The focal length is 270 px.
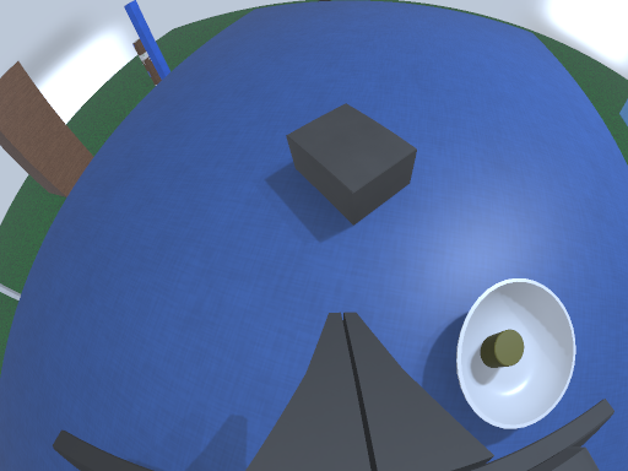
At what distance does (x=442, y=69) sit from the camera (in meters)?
0.366

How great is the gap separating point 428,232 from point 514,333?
0.383 ft

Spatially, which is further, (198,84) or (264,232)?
(198,84)

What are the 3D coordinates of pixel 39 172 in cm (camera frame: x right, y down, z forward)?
(-209.5, -48.3, 124.6)

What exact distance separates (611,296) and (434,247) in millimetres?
233

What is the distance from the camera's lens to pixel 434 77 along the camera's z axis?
0.352 m

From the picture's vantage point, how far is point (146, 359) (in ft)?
0.671

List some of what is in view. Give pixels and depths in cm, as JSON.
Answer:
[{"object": "cylinder", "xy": [502, 348], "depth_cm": 14.5}, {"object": "bowl", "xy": [540, 361], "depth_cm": 14.9}, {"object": "box", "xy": [352, 161], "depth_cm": 21.6}]

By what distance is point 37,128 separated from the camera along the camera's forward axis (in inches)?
44.06

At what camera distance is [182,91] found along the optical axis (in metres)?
0.447

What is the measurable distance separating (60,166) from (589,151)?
276.1 centimetres

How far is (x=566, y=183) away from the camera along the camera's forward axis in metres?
0.229

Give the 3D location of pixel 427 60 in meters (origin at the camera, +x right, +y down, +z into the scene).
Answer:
(0.204, -0.315, 0.384)

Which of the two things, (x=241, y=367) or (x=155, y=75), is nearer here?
(x=241, y=367)

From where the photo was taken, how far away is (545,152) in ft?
0.838

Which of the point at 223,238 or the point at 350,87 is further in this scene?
the point at 350,87

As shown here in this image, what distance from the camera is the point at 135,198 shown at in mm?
312

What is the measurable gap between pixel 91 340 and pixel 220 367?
0.593 feet
